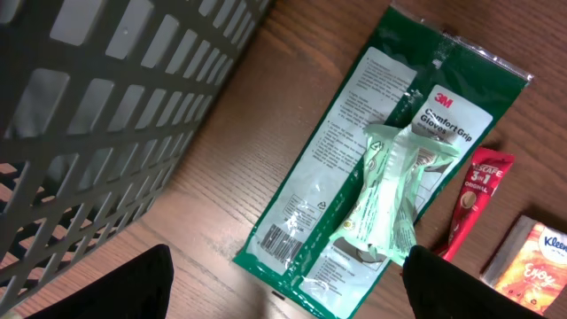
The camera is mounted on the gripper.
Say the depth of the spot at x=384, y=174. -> Roughly 23.5 centimetres.
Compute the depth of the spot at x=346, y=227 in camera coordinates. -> Roughly 25.8 centimetres.
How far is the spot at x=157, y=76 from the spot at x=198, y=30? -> Roughly 3.5 centimetres.
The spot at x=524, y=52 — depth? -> Roughly 26.0 centimetres.
